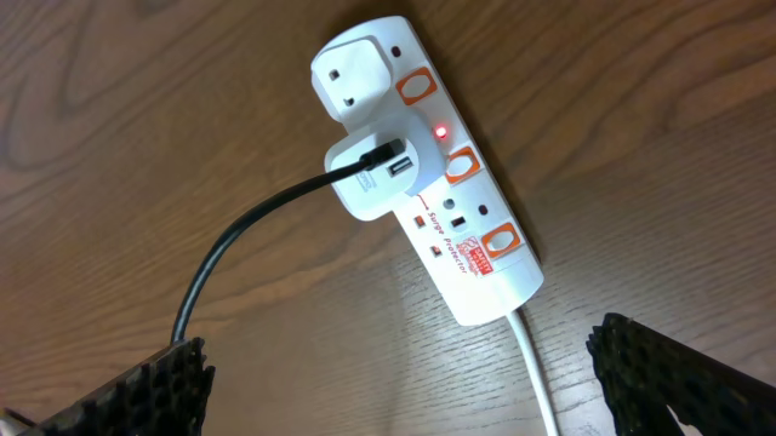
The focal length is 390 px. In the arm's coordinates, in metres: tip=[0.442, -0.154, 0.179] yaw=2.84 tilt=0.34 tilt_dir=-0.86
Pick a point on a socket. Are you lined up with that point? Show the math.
Socket: pixel (464, 213)
Going straight down, the gripper lands at: (460, 210)
Gap right in the image ≈ 0.003 m
Gap up in the image ≈ -0.001 m
Image right, in the arm's axes = (cos(yaw), sin(yaw)) = (cos(2.84), sin(2.84)) = (-0.955, 0.297)
Image up, in the arm's axes = (-sin(yaw), cos(yaw)) = (-0.297, -0.955)
Move = gap right × image right + gap up × image up = 0.003 × (-0.955, 0.297) + (-0.001) × (-0.297, -0.955) = (-0.003, 0.002) m
New position = tip + move = (0.442, -0.154) + (-0.003, 0.002) = (0.439, -0.152) m
Length of the move = √((-0.003)² + 0.002²) = 0.004 m
Lined up (within 0.02 m)? 0.004 < 0.02, so yes
